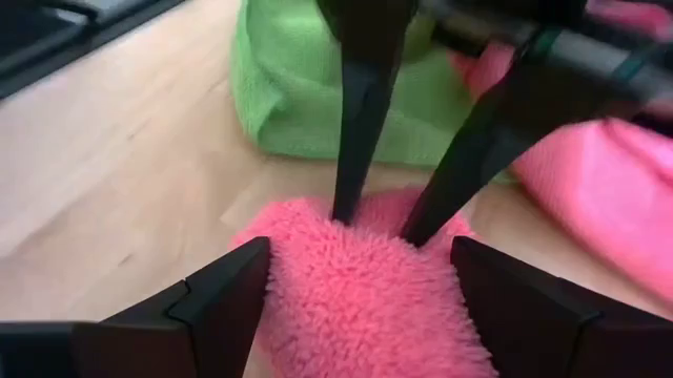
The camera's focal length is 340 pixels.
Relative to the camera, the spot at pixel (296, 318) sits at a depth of 0.096 m.
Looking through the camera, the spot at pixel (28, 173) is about 0.126 m away.
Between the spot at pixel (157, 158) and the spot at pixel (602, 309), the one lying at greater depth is the spot at pixel (157, 158).
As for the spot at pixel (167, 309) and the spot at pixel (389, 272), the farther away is the spot at pixel (389, 272).
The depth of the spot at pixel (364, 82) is 0.105 m.
